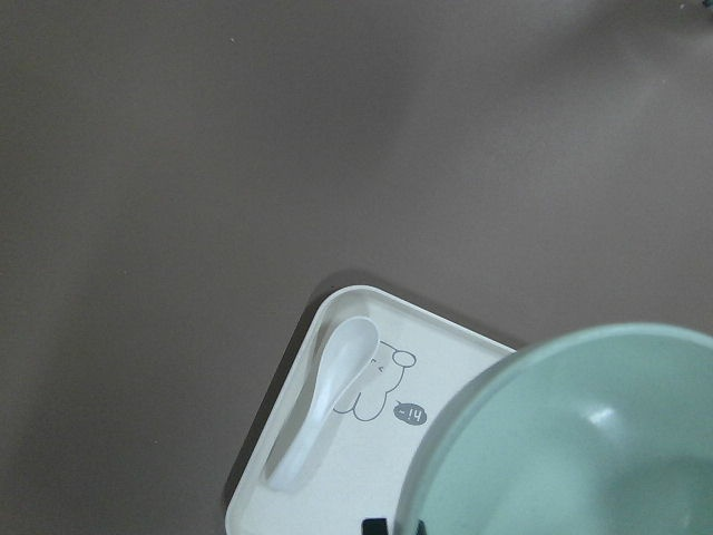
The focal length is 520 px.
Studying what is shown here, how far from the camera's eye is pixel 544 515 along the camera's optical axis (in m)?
0.195

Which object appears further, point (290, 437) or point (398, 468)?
point (398, 468)

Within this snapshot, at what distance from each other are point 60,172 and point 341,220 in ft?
0.621

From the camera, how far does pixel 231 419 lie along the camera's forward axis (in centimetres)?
37.8

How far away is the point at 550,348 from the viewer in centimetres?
17.8

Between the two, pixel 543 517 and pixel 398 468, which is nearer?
pixel 543 517

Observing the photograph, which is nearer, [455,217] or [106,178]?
[106,178]

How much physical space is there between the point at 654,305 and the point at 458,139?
22.5cm

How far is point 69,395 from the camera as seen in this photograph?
354 millimetres

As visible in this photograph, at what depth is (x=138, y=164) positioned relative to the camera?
1.143ft

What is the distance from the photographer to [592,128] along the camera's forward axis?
41.4 cm

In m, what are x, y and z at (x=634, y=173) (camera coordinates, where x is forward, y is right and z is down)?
(0.425, 0.228, -0.080)

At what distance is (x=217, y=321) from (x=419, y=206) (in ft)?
0.559

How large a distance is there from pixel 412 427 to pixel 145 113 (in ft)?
0.984

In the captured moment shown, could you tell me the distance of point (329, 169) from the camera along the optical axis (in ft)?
1.229

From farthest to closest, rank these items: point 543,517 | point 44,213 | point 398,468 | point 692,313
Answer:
1. point 692,313
2. point 398,468
3. point 44,213
4. point 543,517

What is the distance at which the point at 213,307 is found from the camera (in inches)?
14.47

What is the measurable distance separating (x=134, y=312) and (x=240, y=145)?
13.7 centimetres

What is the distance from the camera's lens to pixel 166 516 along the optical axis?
1.231 ft

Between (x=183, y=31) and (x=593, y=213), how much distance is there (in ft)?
1.105

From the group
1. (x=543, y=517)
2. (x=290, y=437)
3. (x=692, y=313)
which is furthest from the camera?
(x=692, y=313)

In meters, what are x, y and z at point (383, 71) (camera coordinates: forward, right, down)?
(0.375, 0.019, -0.144)

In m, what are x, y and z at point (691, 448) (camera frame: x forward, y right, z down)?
(0.192, 0.125, 0.066)
